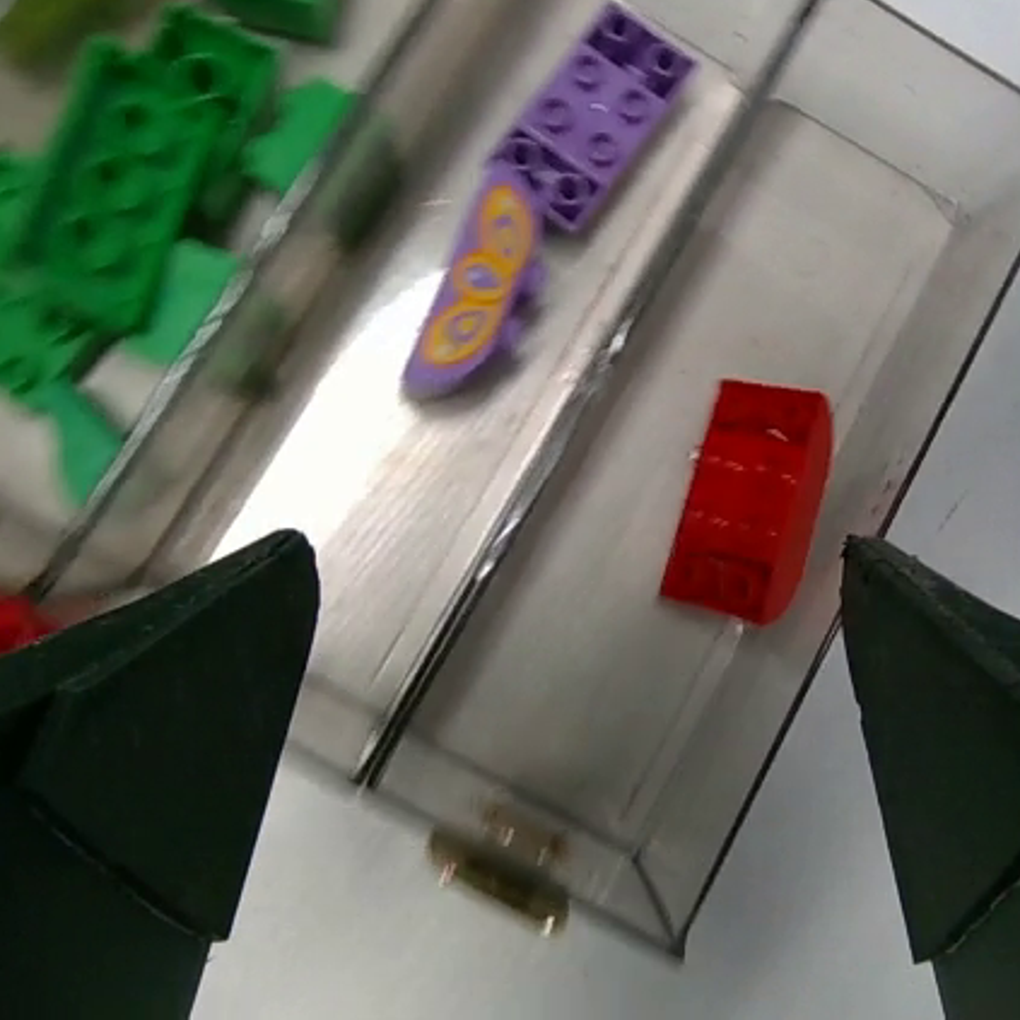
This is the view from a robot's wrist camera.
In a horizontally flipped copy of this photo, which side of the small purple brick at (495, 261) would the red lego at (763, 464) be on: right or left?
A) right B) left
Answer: B
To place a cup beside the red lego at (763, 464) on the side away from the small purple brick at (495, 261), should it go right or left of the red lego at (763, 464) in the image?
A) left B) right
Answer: B
